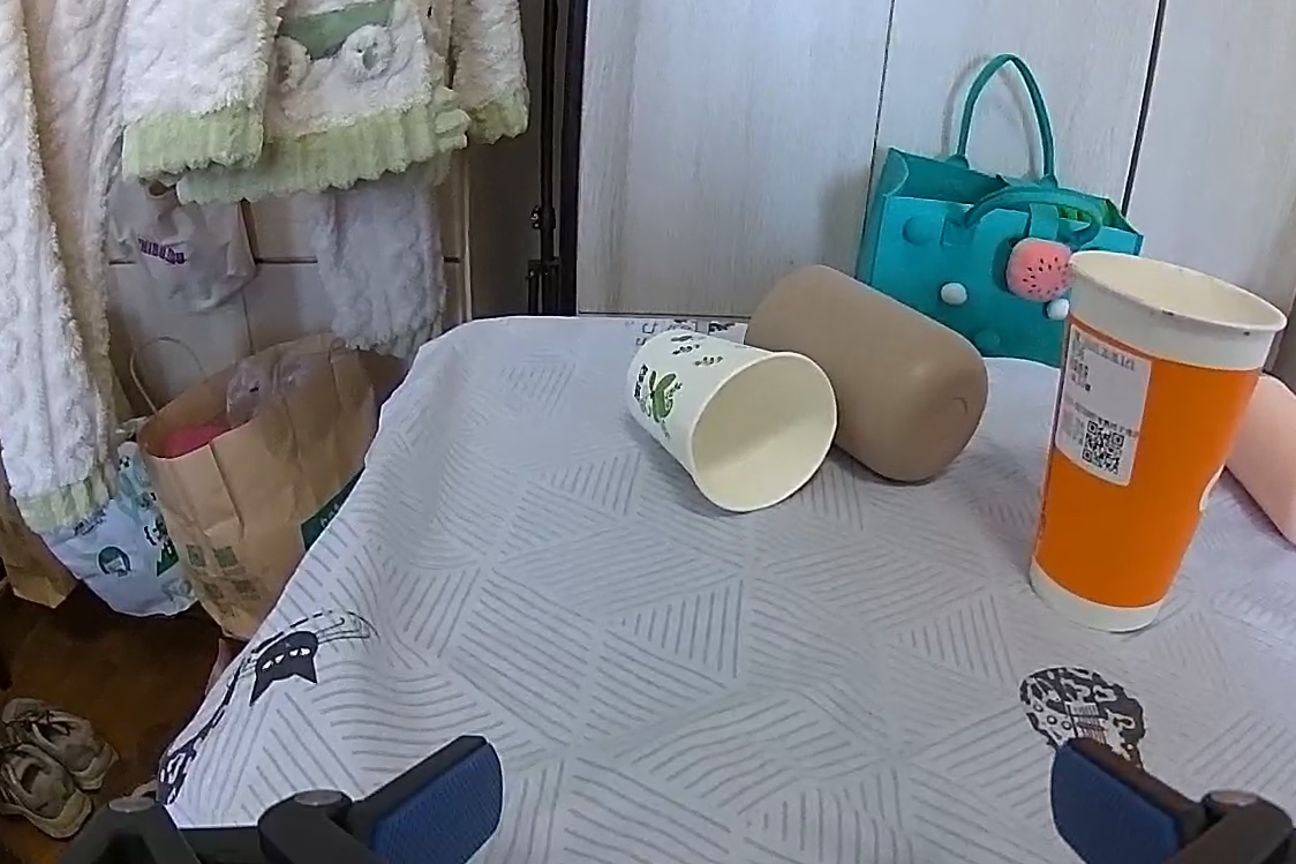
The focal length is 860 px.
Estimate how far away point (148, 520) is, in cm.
85.0
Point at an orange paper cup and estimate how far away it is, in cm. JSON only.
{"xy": [1144, 444], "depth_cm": 26.7}
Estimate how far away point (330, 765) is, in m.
0.208
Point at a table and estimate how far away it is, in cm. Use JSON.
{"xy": [758, 686], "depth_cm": 27.1}
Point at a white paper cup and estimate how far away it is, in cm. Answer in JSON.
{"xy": [740, 421], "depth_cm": 34.7}
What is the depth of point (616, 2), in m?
0.798
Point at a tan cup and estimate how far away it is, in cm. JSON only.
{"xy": [873, 387], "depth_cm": 35.8}
